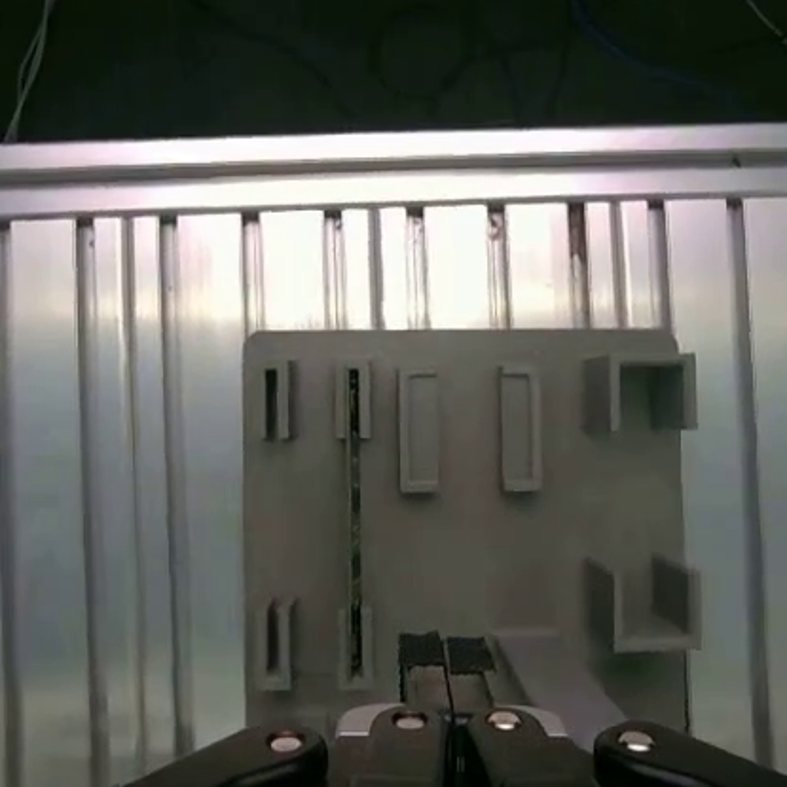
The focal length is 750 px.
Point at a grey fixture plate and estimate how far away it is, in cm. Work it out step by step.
Location: (520, 512)
Edge pixels: (245, 531), (681, 527)
Apparent size = √((681 − 245)² + (531 − 527)²) = 436 px
Physical size ≈ 20.6 cm
Depth = focal length × physical size ÷ apparent size = 750 × 20.6 ÷ 436 = 35.4 cm
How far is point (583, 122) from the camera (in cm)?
118.1
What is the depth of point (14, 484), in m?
0.355
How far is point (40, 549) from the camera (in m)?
0.353
